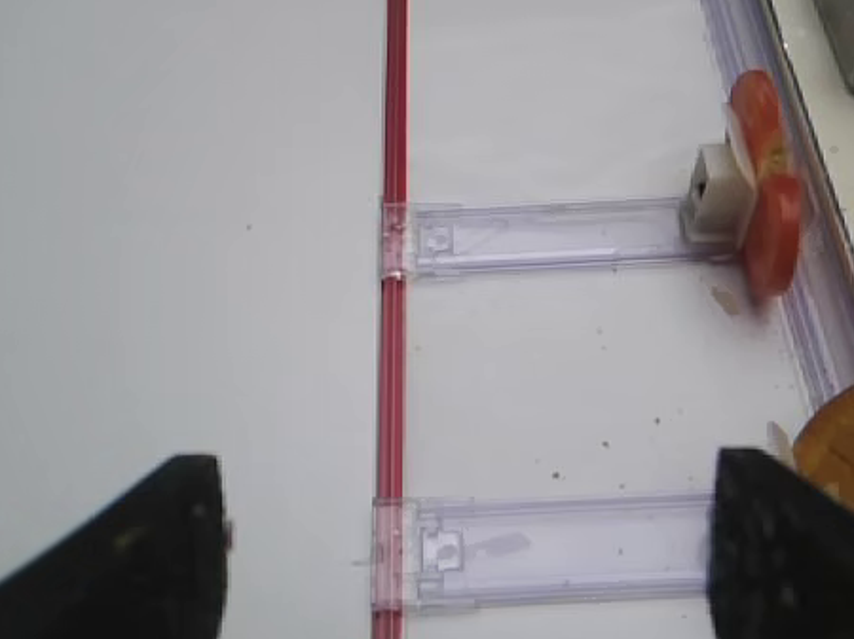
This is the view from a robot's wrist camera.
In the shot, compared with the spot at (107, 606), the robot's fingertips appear higher.
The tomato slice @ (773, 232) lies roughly 10 in from the fingertips.
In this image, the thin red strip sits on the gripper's left.
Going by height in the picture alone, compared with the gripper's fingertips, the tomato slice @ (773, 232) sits higher.
